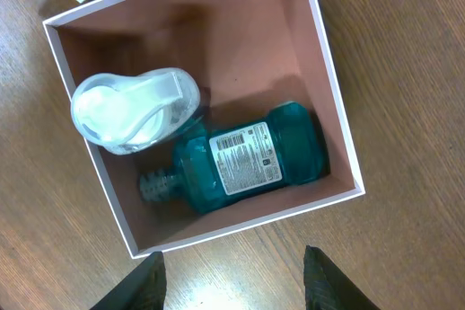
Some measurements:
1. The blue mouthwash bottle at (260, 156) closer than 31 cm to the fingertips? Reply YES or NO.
YES
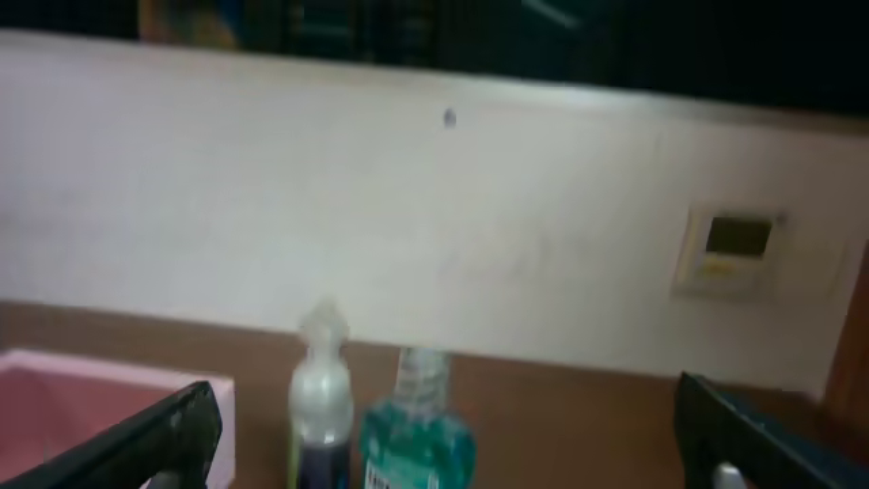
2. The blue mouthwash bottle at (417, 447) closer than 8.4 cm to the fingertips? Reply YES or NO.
NO
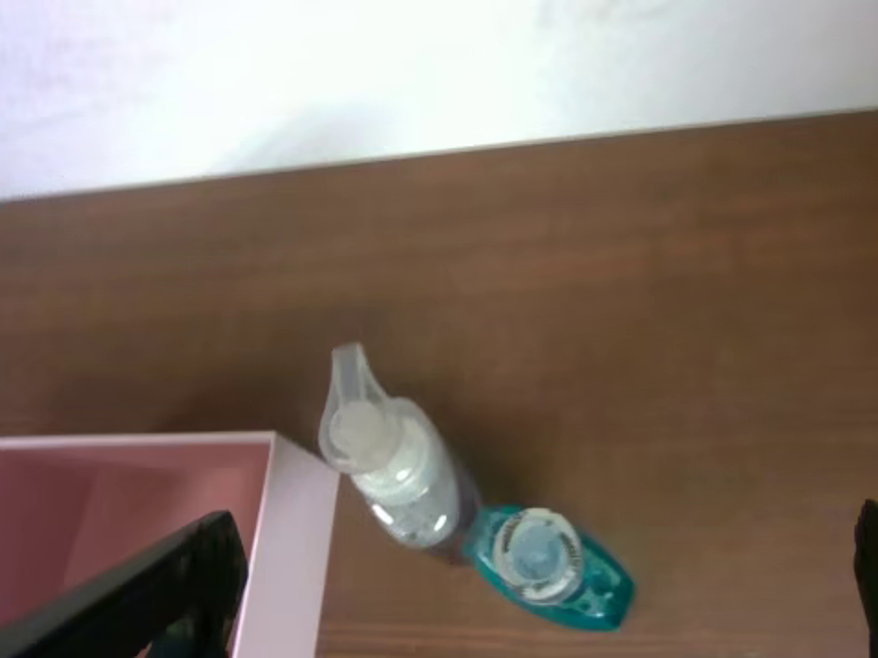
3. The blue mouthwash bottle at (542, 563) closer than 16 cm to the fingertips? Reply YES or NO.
YES
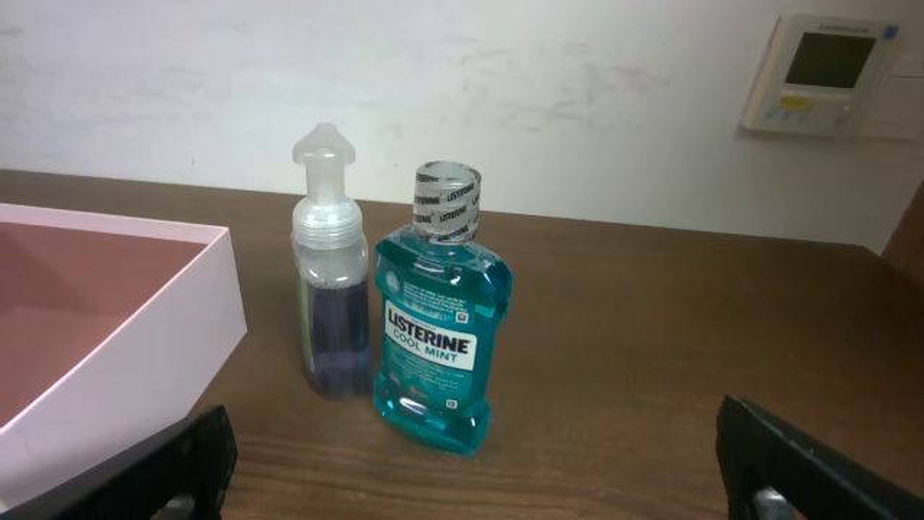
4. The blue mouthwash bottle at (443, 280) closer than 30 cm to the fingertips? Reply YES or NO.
YES
